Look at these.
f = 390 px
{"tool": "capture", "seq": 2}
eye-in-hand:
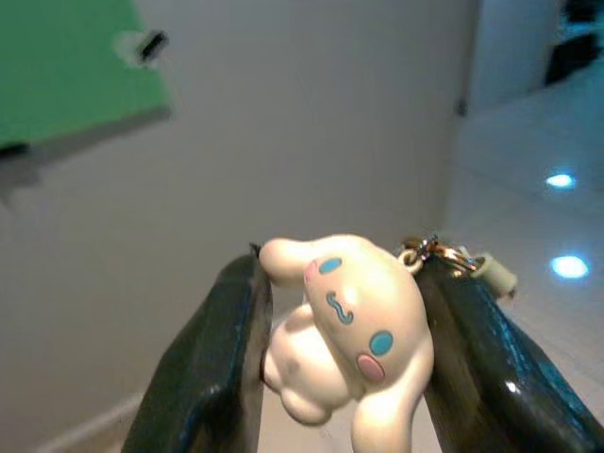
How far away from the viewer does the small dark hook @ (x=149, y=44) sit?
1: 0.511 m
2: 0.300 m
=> 1
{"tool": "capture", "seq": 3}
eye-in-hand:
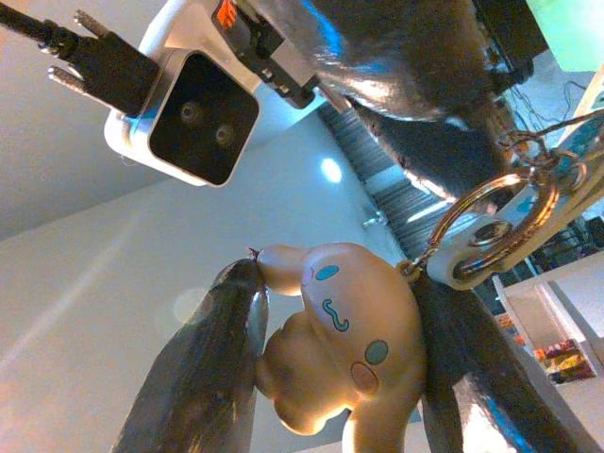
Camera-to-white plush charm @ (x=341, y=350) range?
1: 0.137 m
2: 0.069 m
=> 2
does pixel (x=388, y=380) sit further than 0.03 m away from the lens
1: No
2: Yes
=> 2
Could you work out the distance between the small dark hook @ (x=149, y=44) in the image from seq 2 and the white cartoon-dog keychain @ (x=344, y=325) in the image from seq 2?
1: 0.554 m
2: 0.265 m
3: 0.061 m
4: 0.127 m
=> 1
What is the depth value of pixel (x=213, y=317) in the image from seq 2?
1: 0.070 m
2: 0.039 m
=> 1
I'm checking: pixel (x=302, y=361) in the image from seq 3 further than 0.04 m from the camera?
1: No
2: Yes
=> 2
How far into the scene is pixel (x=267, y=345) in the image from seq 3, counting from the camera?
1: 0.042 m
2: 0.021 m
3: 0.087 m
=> 3
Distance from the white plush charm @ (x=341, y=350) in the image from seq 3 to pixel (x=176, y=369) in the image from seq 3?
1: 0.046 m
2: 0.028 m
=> 2
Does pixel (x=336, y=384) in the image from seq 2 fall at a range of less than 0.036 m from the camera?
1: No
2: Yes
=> 1
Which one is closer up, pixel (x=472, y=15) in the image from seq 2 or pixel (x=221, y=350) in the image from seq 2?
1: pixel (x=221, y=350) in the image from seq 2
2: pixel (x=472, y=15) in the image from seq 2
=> 1
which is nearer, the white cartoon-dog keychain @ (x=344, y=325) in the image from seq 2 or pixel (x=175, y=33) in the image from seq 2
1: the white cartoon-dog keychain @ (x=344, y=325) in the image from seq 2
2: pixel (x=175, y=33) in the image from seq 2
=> 1
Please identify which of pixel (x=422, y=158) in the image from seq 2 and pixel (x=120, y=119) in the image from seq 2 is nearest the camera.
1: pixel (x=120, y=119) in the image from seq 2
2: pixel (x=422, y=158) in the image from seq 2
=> 1
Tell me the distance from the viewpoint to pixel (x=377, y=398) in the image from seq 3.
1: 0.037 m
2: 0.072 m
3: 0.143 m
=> 2
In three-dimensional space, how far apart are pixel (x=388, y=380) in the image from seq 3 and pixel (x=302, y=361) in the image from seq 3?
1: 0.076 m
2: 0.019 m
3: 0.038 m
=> 2
